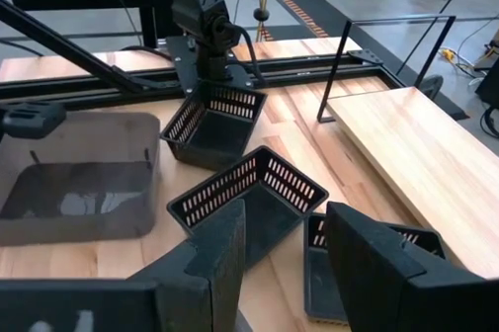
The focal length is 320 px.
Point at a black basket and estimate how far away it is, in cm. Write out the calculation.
Position in the image: (282, 195)
Opposite edges: (220, 172), (281, 238)
Span in pixels = √((281 − 220)² + (238 − 172)²) = 90 px
Actual span ≈ 11.2 cm
Distance = focal length × actual span ÷ span in pixels = 320 × 11.2 ÷ 90 = 39.8 cm
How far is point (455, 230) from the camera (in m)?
0.384
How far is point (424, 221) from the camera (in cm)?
39.3
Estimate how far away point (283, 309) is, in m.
0.339
